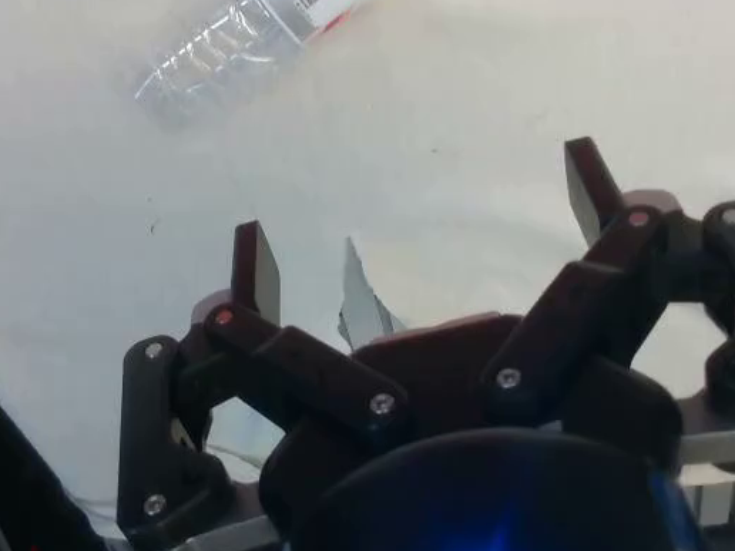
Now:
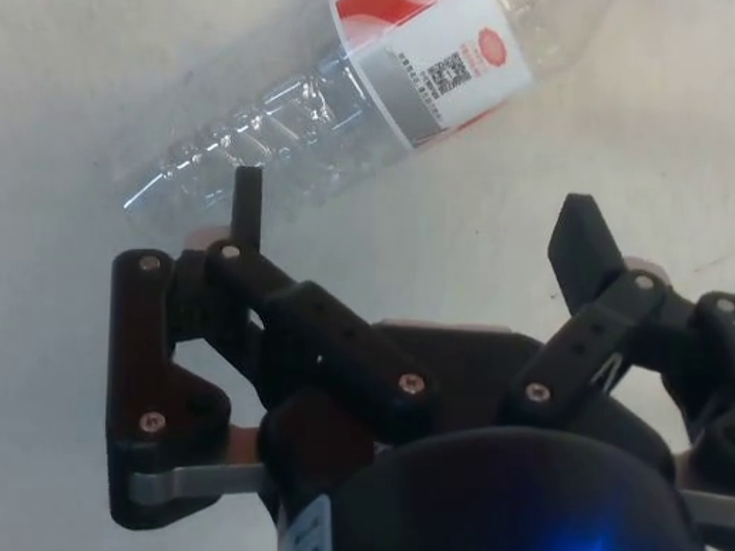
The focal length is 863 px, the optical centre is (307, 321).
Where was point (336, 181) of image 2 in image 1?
[270, 75]
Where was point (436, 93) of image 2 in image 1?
[307, 5]
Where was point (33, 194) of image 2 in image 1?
[74, 95]
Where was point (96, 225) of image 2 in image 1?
[116, 115]
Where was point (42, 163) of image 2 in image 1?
[78, 72]
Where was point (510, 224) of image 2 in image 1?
[390, 99]
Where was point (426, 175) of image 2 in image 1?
[328, 67]
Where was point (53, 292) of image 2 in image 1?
[91, 165]
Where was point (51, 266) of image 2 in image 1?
[89, 146]
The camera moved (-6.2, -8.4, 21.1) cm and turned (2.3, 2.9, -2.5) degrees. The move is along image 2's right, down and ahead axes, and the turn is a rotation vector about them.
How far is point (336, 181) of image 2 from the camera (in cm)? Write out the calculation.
Same point in image 1: (270, 75)
Lens distortion: small
Corrected for the turn = (270, 75) rotated by (-2.3, -2.9, 2.5) degrees = (237, 109)
Parallax in x = 237 - 336 = -99 px
Pixels from centre = 237 - 307 = -70 px
Depth = (focal length * move right - pixels from centre * move ahead) / parallax = (863 * (-6.2) - (-70) * 21.1) / (-99) = (-5350.6 - (-1477)) / (-99) = -3873.6 / (-99) = 39.1 cm
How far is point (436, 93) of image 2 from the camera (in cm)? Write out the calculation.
Same point in image 1: (307, 5)
Lens distortion: small
Corrected for the turn = (307, 5) rotated by (-2.3, -2.9, 2.5) degrees = (276, 43)
Parallax in x = 276 - 436 = -160 px
Pixels from centre = 276 - 307 = -31 px
Depth = (focal length * move right - pixels from centre * move ahead) / parallax = (863 * (-6.2) - (-31) * 21.1) / (-160) = (-5350.6 - (-654.1)) / (-160) = -4696.5 / (-160) = 29.4 cm
